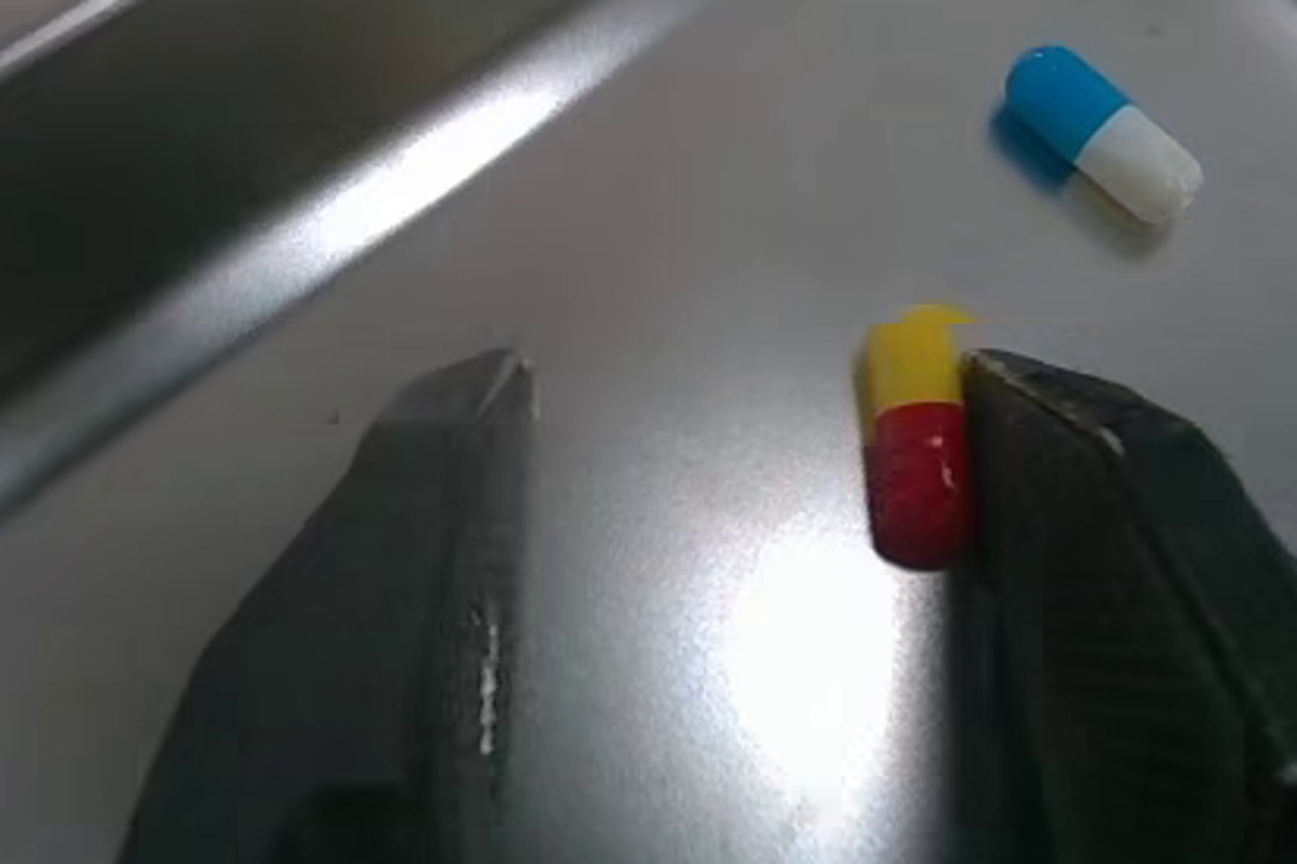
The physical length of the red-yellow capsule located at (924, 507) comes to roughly 0.021 m.
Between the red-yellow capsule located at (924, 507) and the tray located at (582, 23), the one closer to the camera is the red-yellow capsule.
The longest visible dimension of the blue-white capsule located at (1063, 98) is 0.019 m.
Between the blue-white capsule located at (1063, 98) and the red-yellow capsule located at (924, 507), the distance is 0.041 m.
